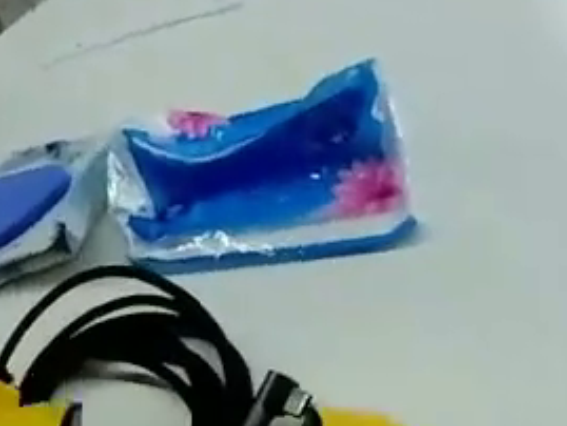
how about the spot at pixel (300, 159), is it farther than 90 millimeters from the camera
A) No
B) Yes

B

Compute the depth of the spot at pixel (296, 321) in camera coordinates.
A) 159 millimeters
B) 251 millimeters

A

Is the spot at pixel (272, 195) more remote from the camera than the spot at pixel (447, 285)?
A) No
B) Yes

B

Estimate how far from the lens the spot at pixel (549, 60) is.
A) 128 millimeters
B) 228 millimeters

B

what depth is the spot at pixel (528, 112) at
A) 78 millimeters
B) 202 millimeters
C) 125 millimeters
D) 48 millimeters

B

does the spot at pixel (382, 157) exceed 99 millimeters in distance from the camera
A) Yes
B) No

A

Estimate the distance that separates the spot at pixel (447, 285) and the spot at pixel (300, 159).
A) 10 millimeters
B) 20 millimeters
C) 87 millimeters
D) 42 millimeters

C

